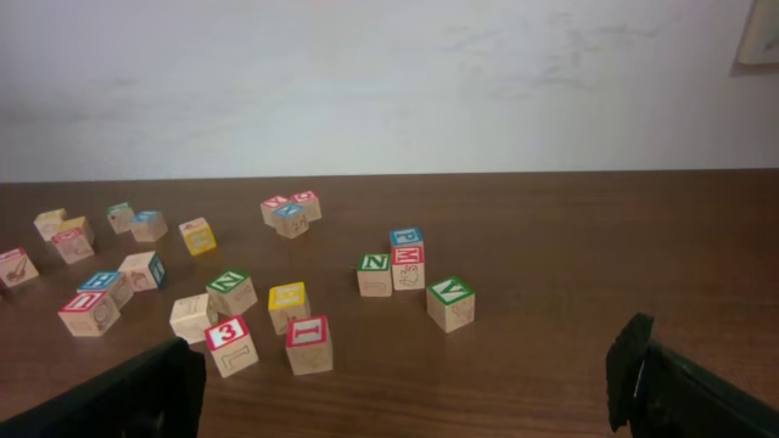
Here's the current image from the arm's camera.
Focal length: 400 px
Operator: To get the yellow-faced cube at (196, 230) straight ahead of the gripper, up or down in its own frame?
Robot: You'd move down.
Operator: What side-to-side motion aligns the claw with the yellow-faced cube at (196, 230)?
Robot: Approximately 9.0 inches to the left.
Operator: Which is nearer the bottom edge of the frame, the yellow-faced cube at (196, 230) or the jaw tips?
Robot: The jaw tips are closer to the bottom edge than the yellow-faced cube at (196, 230).
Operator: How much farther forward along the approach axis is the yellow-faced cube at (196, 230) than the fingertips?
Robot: 13.7 inches from the fingertips.
